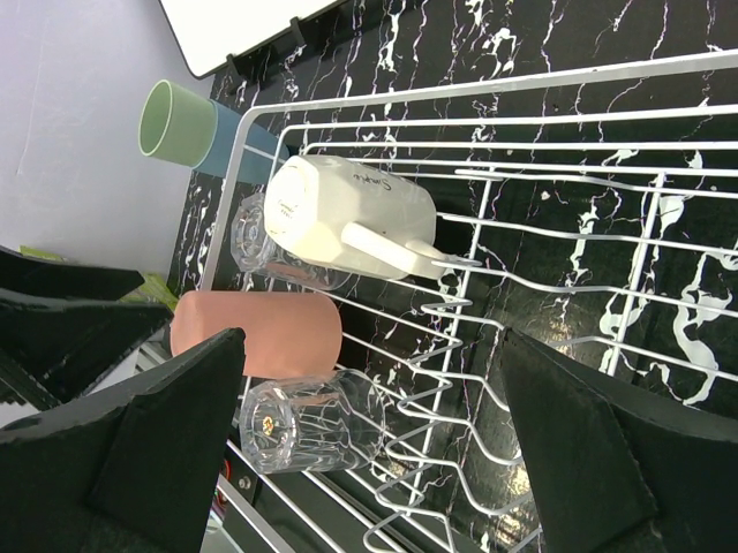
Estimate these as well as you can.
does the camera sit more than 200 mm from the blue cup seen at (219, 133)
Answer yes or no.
Yes.

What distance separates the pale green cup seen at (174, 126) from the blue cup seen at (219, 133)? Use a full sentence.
The direct distance between the pale green cup seen at (174, 126) and the blue cup seen at (219, 133) works out to 46 mm.

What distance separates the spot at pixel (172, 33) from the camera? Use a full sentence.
Seen from the camera, the spot at pixel (172, 33) lies at a depth of 683 mm.

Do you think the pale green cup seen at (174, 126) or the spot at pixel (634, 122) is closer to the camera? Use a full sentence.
In the depth comparison of the pale green cup seen at (174, 126) and the spot at pixel (634, 122), the closer one is the spot at pixel (634, 122).

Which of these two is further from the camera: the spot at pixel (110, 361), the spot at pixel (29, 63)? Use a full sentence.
Of the spot at pixel (110, 361) and the spot at pixel (29, 63), the one with the larger depth is the spot at pixel (29, 63).

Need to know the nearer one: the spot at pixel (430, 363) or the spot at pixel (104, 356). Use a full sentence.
Between the spot at pixel (430, 363) and the spot at pixel (104, 356), the lens is nearest to the spot at pixel (104, 356).

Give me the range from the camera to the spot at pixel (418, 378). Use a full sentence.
In camera coordinates, the spot at pixel (418, 378) has a depth of 375 mm.

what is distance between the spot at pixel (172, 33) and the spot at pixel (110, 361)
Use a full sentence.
The direct distance between the spot at pixel (172, 33) and the spot at pixel (110, 361) works out to 610 mm.

